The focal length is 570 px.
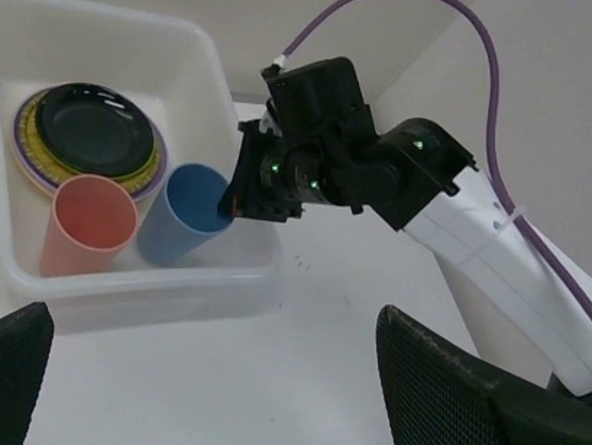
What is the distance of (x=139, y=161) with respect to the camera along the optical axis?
71.4 cm

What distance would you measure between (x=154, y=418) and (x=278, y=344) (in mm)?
203

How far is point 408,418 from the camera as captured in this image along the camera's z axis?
0.120 meters

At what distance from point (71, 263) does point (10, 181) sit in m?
0.177

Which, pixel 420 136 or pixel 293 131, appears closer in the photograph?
pixel 420 136

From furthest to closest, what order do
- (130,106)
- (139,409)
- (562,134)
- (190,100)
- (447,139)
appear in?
1. (562,134)
2. (190,100)
3. (130,106)
4. (139,409)
5. (447,139)

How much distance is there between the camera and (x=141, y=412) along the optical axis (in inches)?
23.77

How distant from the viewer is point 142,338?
648mm

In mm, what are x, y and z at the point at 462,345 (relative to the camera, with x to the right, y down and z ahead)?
(268, 200, 947)

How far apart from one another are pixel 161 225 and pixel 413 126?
299 mm

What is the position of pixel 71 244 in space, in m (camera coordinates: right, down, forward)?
(-0.213, 0.020, 0.521)

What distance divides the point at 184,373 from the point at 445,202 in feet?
1.245

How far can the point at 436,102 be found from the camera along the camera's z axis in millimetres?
1047

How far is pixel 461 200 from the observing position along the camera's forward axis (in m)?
0.432

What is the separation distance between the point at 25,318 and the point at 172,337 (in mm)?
566

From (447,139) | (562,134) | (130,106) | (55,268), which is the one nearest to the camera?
(447,139)

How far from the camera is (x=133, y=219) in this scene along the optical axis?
57.0 centimetres

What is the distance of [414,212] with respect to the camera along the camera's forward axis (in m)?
0.447

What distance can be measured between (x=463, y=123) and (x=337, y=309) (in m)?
0.404

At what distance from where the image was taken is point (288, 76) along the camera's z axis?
466 mm

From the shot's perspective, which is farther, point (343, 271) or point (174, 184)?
point (343, 271)

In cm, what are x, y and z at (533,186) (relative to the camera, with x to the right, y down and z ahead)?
(35.9, -5.4, 91.1)

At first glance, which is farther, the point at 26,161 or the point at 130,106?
the point at 130,106
